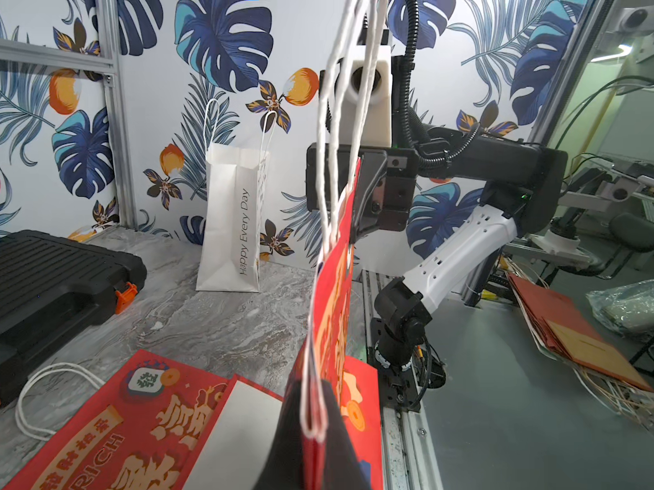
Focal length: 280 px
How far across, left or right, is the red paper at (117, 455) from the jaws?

left: 0.235 metres

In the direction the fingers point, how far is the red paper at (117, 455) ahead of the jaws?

approximately 0.127 metres

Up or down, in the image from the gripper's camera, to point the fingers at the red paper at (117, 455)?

down

